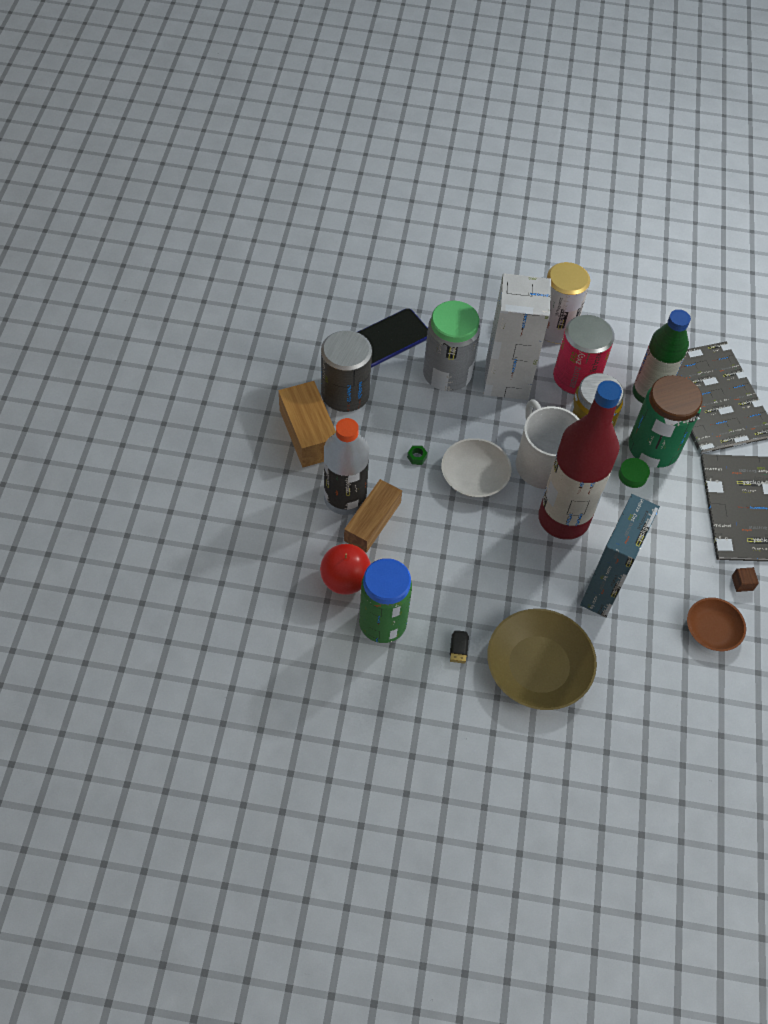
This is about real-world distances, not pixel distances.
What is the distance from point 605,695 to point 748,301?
76.6 cm

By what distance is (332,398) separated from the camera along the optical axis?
1.669 m

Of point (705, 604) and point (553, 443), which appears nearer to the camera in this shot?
point (705, 604)

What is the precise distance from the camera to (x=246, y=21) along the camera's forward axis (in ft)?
7.118

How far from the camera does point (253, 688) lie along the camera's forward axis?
1.458 metres

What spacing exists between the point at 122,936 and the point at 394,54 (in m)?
1.640

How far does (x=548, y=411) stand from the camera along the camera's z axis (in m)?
1.615

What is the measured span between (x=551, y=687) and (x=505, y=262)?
0.762 metres

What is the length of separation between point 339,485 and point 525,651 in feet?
1.111

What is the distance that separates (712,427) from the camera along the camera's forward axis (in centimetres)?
169.7

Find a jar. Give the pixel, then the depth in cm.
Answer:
[451, 345], 162.7 cm

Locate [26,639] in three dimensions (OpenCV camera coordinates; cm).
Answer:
(-47.4, 16.9, 148.0)

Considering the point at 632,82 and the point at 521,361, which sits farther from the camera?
the point at 632,82

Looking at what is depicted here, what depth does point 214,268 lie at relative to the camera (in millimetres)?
1834

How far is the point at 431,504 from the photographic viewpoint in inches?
63.67

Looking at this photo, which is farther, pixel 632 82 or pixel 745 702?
pixel 632 82

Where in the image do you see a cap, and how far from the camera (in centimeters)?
(634, 472), 164.2 centimeters

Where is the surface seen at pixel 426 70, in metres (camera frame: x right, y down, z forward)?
(0.081, -0.838, 2.118)

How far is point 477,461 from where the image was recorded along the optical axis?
5.429ft
